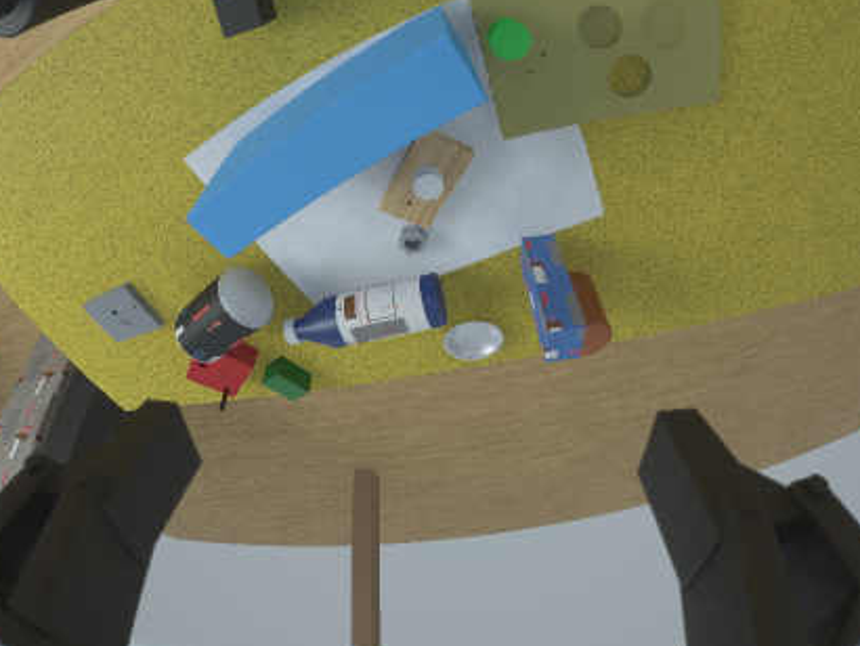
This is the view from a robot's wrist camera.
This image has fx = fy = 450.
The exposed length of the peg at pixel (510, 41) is 1.7 centimeters.
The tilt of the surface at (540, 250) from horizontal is 90 degrees.
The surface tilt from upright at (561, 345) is 90 degrees.
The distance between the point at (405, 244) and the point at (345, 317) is 10.0 centimeters.
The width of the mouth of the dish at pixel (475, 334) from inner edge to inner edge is 6.8 centimeters.
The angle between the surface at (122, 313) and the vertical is 88 degrees.
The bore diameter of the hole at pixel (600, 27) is 3.8 centimeters.
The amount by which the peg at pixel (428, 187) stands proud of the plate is 1.5 centimeters.
